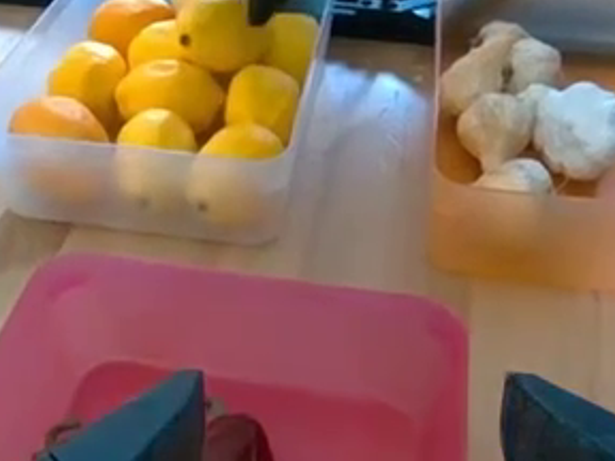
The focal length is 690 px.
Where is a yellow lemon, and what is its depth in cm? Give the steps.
Position in the image: (163, 84)
Edge pixels: (119, 83), (220, 102)
Apparent span = sqrt((220 - 119)**2 + (102 - 83)**2) = 103 px
Physical span ~ 6.6 cm
Distance = focal length * physical span / apparent span = 690 * 6.6 / 103 = 44.2 cm
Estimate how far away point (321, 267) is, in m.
0.394
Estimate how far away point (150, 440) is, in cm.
8.3
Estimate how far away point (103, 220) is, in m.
0.409
